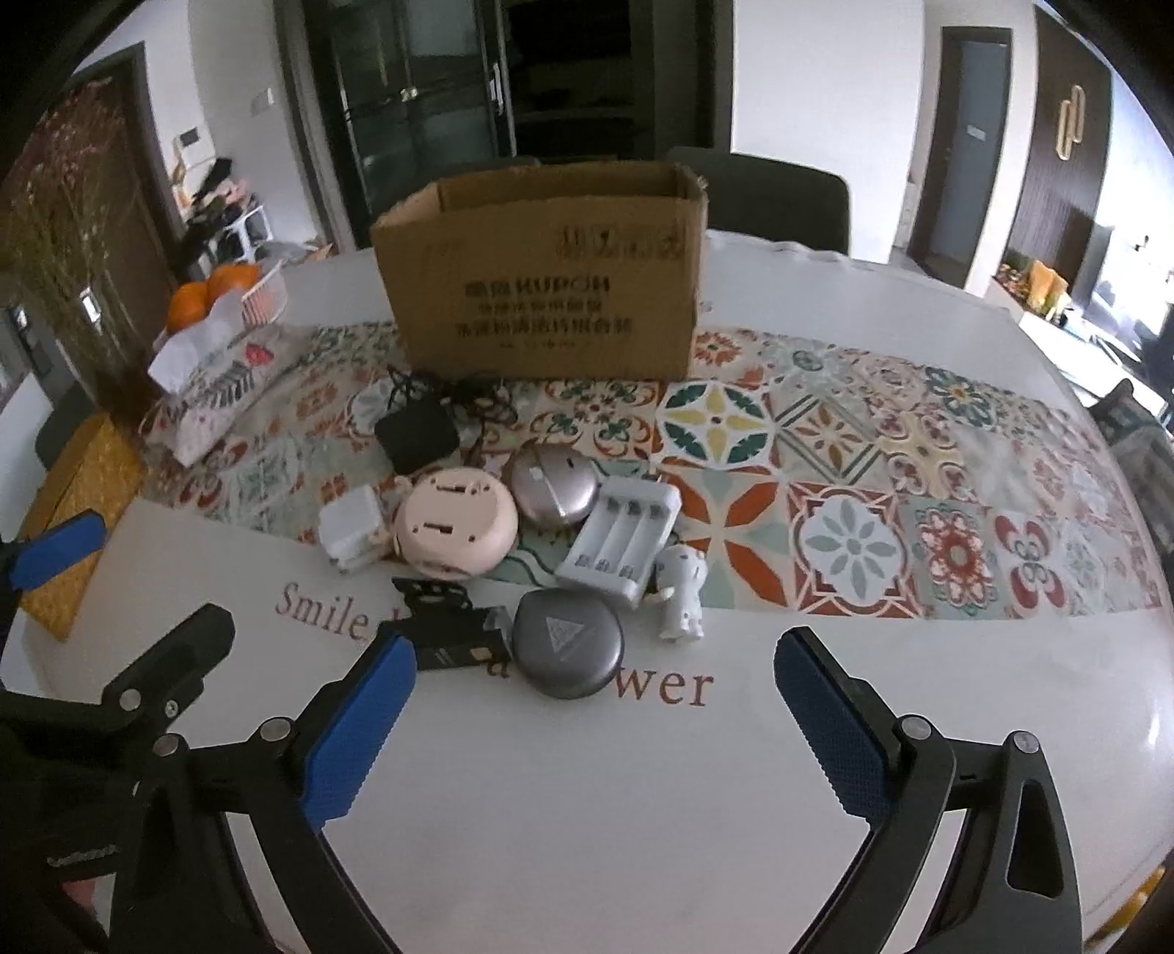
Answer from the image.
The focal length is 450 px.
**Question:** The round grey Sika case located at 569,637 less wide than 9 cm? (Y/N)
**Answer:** Y

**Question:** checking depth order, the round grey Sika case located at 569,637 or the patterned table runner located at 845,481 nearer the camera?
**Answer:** round grey Sika case

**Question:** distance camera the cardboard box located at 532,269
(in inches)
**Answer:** 10.5

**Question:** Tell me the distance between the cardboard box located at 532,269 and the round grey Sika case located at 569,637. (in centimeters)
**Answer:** 22.7

